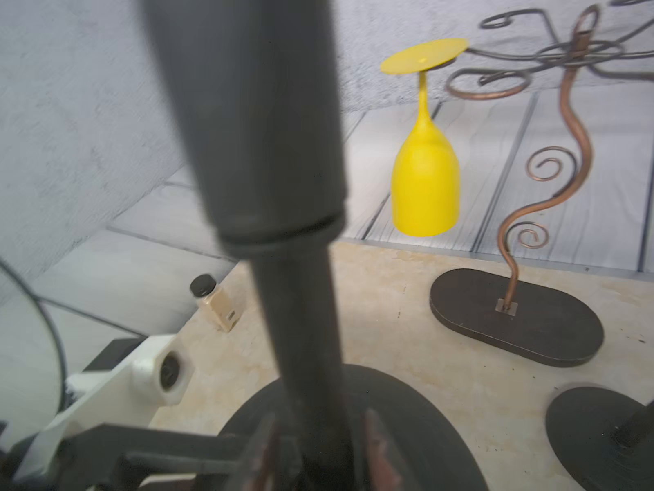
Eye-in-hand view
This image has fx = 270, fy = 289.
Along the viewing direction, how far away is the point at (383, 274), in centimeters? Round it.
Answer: 54
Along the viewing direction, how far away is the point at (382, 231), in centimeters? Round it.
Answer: 63
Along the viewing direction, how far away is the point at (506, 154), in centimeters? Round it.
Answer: 44
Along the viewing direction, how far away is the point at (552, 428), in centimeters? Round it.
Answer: 30
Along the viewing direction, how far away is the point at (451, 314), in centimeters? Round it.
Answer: 42
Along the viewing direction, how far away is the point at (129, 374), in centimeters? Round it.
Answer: 14
